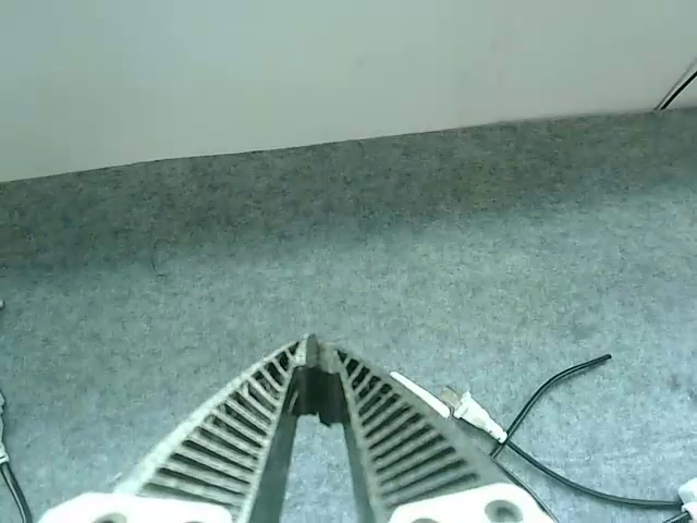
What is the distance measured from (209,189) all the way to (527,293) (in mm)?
285

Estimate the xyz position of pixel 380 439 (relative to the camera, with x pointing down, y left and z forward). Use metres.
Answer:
(0.034, -0.004, 0.094)

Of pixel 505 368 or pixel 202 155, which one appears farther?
pixel 202 155

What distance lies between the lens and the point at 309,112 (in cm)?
42.7

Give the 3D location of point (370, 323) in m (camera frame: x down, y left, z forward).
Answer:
(0.048, -0.007, 0.383)

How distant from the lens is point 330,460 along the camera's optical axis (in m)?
0.337

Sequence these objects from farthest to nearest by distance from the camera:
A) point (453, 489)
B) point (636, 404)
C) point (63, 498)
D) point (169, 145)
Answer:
point (169, 145)
point (636, 404)
point (63, 498)
point (453, 489)

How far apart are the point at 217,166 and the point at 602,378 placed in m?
0.364

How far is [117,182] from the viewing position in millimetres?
432

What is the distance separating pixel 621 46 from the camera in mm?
432

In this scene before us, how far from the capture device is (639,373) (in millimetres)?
375

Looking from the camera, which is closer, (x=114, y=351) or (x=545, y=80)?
(x=114, y=351)

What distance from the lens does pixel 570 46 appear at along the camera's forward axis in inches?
16.59

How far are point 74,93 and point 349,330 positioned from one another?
27.3 cm

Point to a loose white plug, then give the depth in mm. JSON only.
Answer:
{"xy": [463, 409], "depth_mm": 341}

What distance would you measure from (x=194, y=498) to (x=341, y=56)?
366 millimetres

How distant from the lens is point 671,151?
475 mm

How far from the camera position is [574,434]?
1.157ft

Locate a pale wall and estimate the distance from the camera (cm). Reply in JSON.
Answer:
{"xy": [328, 65], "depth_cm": 39.2}
